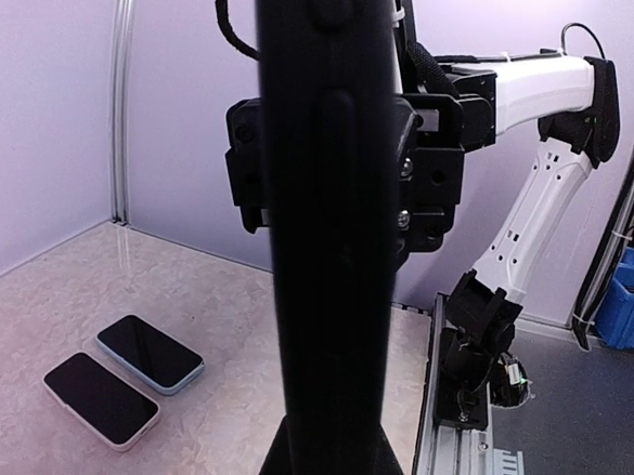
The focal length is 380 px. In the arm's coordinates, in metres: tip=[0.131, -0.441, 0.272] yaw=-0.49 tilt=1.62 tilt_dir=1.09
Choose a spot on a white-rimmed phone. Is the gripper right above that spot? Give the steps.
White-rimmed phone: at (103, 401)
Where the gripper would land: below the picture
Gap right in the picture ≈ -0.213 m
Gap up in the picture ≈ 0.185 m
Picture right, in the arm's axes = (cos(yaw), sin(yaw)) = (cos(-0.49), sin(-0.49)) = (0.882, -0.471)
Picture up, in the arm's axes = (-sin(yaw), cos(yaw)) = (0.471, 0.882)
Move = gap right * picture right + gap up * picture up = -0.213 * (0.882, -0.471) + 0.185 * (0.471, 0.882) = (-0.101, 0.263) m
Target = tip + move = (0.131, -0.441) + (-0.101, 0.263) = (0.030, -0.178) m
Length of the move = sqrt((-0.101)^2 + 0.263^2) = 0.282 m
Lined up (within 0.02 m)? 0.282 >= 0.02, so no
